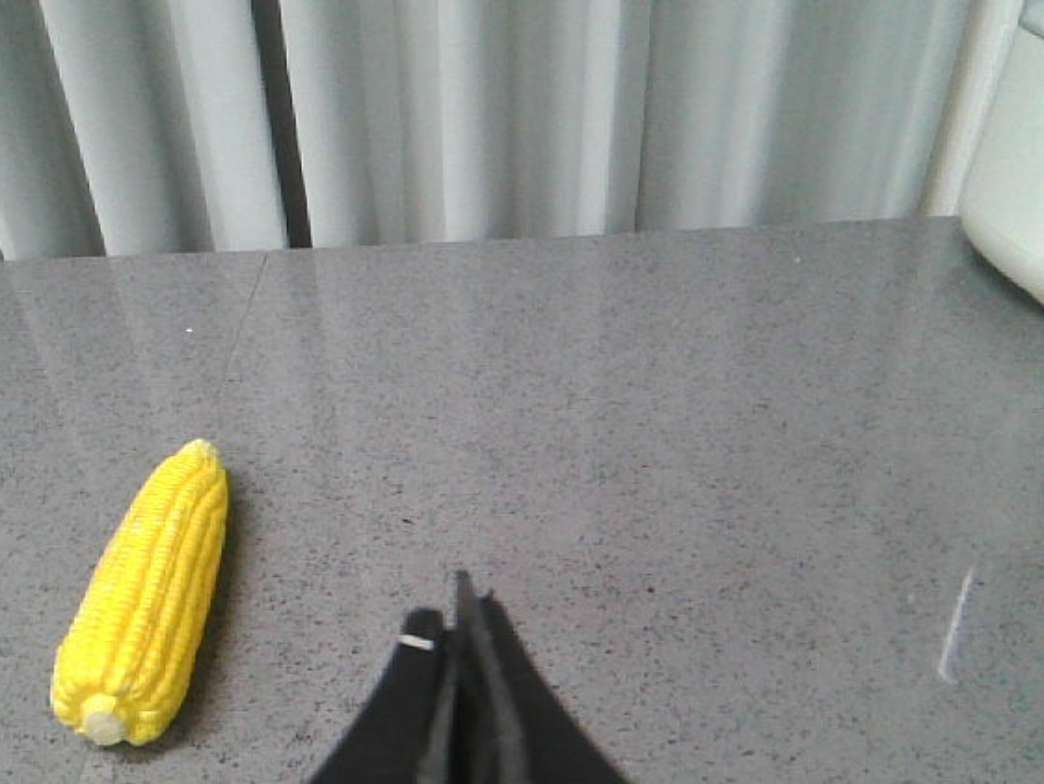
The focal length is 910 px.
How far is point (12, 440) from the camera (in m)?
0.545
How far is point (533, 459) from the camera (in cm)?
50.9
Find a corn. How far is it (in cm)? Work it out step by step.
Pixel: (127, 650)
Endpoints: (98, 567), (206, 618)
Apparent size = √((206 - 98)² + (618 - 567)²) = 119 px
Real size ≈ 4.9 cm
Distance from the camera = focal length × real size / apparent size = 910 × 4.9 / 119 = 37.5 cm
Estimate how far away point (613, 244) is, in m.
0.742
